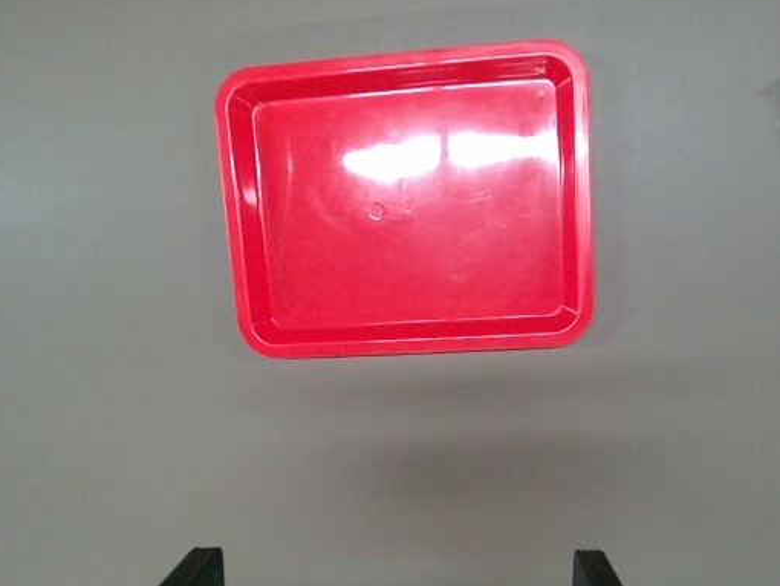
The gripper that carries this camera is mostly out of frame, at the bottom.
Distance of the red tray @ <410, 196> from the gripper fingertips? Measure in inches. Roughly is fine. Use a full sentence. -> The red tray @ <410, 196> is located 17 in from the end effector's fingertips.
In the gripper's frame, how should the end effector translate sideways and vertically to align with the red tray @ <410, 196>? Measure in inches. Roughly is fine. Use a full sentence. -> The gripper should go 1 in to the left and 6 in up.
